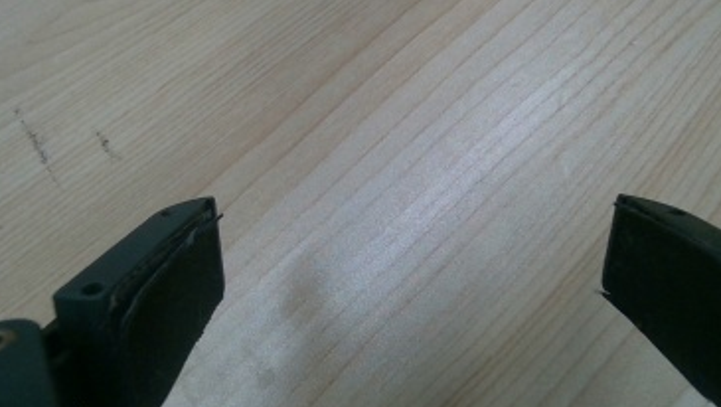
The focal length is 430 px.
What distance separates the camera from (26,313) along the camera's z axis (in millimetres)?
142

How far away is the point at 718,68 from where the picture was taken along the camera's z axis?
14.0cm

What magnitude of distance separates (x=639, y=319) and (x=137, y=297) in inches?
3.68

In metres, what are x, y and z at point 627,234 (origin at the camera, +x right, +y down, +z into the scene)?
(0.056, 0.006, 0.088)

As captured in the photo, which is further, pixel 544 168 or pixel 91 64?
pixel 91 64

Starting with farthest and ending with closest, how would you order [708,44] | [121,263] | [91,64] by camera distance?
[91,64] → [708,44] → [121,263]

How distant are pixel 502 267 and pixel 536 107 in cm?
5.6

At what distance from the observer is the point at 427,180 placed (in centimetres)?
14.0

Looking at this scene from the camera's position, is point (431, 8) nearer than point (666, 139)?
No

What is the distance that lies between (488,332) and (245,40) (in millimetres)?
135

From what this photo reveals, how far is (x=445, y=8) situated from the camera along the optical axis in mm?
158

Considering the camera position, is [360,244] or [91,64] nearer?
[360,244]

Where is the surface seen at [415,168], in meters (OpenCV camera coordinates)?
(0.018, -0.012, 0.142)

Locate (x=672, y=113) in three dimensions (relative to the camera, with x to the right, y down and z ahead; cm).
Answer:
(10.2, -3.0, 13.7)

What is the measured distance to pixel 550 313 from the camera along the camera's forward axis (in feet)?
0.410

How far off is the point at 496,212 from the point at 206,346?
9.9cm

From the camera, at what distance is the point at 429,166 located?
14.1cm

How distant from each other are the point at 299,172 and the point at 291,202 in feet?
0.035

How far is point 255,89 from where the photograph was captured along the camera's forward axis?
15.7cm

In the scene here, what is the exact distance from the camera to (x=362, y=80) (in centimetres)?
15.3

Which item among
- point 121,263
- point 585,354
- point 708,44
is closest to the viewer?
point 121,263

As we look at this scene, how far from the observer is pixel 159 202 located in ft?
0.487

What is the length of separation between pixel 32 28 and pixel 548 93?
206mm
